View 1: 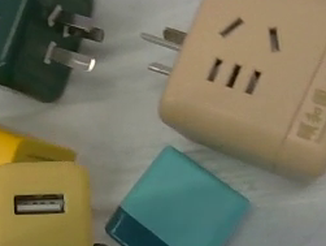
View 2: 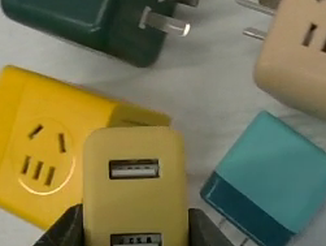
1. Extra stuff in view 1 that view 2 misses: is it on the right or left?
right
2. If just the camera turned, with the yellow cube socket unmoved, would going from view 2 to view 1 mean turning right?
yes
